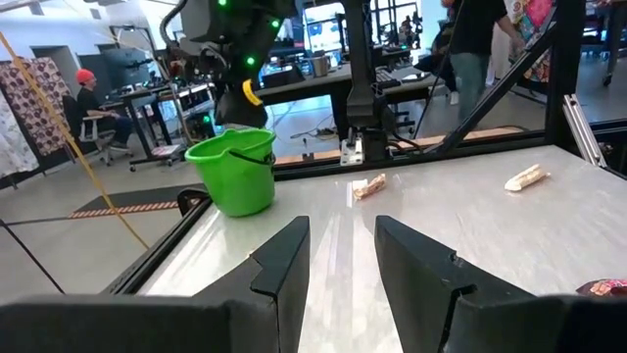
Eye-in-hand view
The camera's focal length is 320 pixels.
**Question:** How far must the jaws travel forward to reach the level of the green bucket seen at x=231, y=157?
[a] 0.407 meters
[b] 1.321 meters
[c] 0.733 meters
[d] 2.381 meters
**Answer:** a

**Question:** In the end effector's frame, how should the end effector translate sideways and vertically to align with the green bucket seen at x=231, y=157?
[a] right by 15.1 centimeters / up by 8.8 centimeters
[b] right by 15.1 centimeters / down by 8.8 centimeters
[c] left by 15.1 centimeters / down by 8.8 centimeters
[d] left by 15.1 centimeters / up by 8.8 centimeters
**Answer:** c

